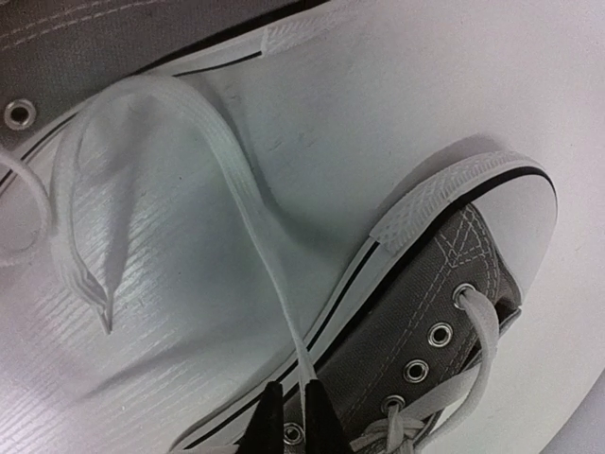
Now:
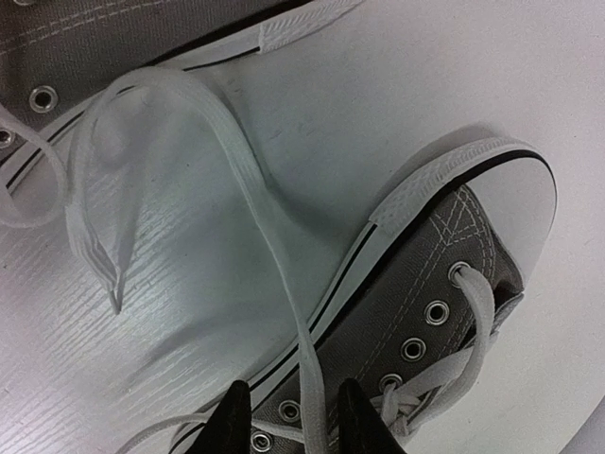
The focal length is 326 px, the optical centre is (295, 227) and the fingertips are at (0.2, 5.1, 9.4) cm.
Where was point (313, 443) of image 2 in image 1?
out of view
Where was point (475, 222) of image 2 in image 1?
[481, 243]
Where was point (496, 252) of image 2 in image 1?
[500, 272]
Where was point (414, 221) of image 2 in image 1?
[419, 241]
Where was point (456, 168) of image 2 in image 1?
[462, 186]
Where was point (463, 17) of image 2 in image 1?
[470, 22]
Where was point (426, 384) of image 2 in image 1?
[430, 406]
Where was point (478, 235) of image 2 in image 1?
[483, 257]
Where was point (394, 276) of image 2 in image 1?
[398, 299]
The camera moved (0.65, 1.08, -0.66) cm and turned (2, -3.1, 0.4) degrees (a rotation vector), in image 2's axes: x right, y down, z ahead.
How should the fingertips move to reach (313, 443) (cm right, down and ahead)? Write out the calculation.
Same point in image 1: out of view, so can't triangulate
Depth by eye ≈ 9.0 cm
Right of the camera ≈ 0.6 cm
Down from the camera ≈ 7.0 cm
Offset = (right, down, depth) − fingertips = (0.6, 7.0, 9.0) − (0.2, 5.1, 9.4) = (0.4, 1.9, -0.4) cm
Between the fingers? maybe
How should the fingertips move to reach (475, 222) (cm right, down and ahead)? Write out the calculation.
Same point in image 1: (481, 243)
Lens distortion: significant, but it mostly cancels in the depth
Without the rotation = (481, 243) rotated by (-2, 3.1, -0.4) degrees = (506, 254)
Shift in y = 254 − 222 = 32 px
Pixels from centre = 254 − 227 = 27 px
Depth = (focal length × move down − pixels from centre × move ahead) ÷ shift = (326 × 1.08 − 27 × (-0.66)) ÷ 32 = (352.08 − (-17.82)) ÷ 32 = 369.9 ÷ 32 = 11.6 cm
Right of the camera ≈ 7.1 cm
Down from the camera ≈ -0.2 cm
Offset = (right, down, depth) − fingertips = (7.1, -0.2, 11.6) − (0.2, 5.1, 9.4) = (6.9, -5.3, 2.2) cm
Between the fingers? no
